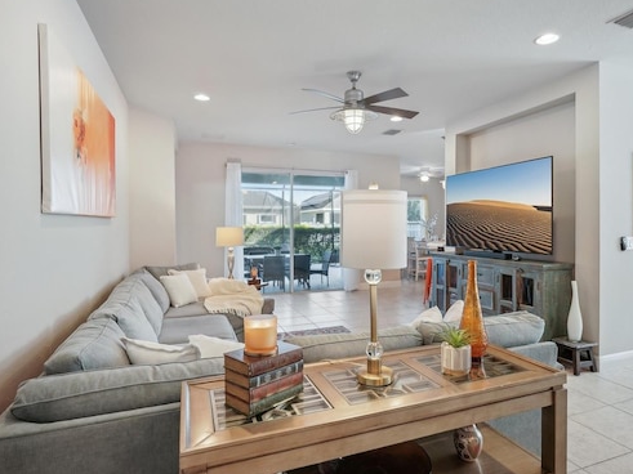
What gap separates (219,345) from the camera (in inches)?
67.8

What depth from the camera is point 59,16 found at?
225 centimetres

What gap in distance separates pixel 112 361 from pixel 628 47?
4.22 m

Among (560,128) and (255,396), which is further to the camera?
(560,128)

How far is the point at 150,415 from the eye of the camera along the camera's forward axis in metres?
1.26

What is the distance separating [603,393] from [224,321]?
3.16 m

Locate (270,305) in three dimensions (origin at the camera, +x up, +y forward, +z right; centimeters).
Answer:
(-74, 415, -49)

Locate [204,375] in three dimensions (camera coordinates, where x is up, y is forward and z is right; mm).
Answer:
(-500, 1414, -400)

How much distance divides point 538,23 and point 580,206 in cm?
178

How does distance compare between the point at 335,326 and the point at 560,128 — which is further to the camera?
the point at 335,326

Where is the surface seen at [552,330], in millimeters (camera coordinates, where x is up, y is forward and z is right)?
(-903, 3517, 2281)

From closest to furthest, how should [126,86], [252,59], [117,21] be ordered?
[117,21], [252,59], [126,86]

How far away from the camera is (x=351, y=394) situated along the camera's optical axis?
4.09ft

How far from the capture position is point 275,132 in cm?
611

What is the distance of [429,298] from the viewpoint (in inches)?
221

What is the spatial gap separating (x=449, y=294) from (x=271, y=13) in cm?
391

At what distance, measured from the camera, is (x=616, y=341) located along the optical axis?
11.2 feet

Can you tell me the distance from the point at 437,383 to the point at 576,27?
292cm

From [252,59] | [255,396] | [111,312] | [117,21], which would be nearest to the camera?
[255,396]

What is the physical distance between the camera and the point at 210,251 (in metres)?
6.97

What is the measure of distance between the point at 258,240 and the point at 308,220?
1.10 meters

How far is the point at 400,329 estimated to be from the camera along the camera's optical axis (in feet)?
6.07

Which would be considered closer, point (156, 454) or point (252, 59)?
point (156, 454)
